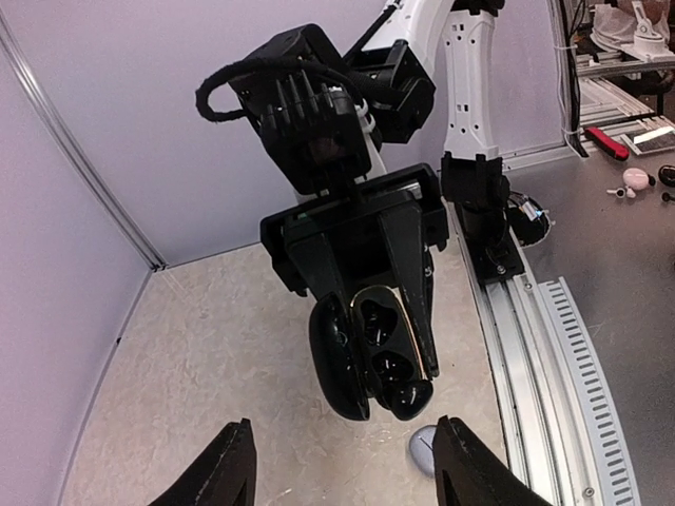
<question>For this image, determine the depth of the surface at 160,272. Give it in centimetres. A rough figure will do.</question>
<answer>84 cm</answer>
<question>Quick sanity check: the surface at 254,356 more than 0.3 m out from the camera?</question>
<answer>yes</answer>
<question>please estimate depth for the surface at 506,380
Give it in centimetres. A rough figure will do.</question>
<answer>39 cm</answer>
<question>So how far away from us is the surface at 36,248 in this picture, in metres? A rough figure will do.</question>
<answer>0.57 m</answer>
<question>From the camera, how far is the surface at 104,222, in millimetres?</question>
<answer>772 mm</answer>
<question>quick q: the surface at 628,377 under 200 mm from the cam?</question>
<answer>no</answer>
